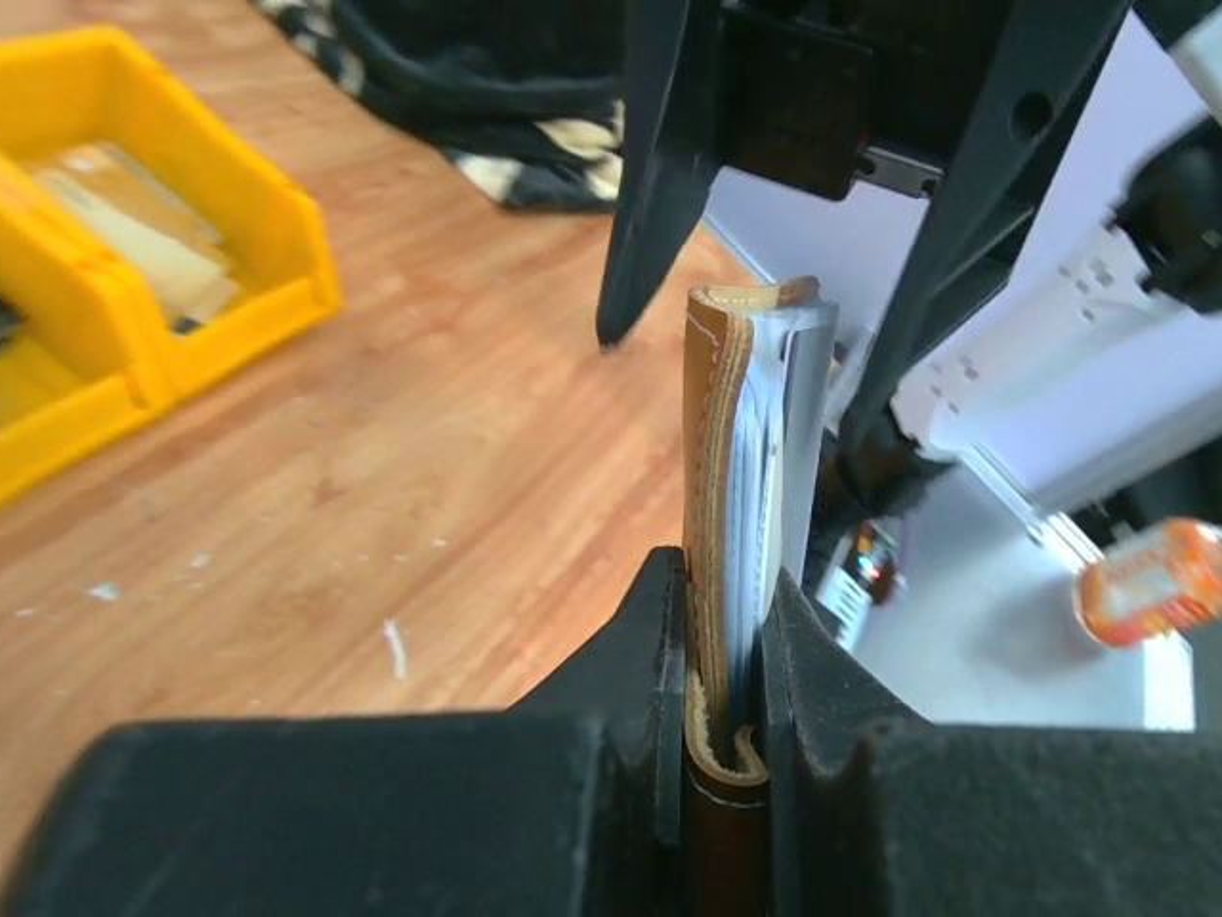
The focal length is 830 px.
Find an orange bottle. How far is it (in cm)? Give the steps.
Position in the image: (1161, 583)
Endpoints: (1159, 524), (1196, 623)
Apparent size = sqrt((1196 - 1159)^2 + (623 - 524)^2) = 106 px
Real size ≈ 10.5 cm
Depth = focal length * real size / apparent size = 830 * 10.5 / 106 = 82.2 cm
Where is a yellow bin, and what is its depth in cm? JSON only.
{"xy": [14, 100], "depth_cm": 42.1}
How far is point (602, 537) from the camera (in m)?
0.576
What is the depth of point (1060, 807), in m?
0.032
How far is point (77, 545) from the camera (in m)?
0.386
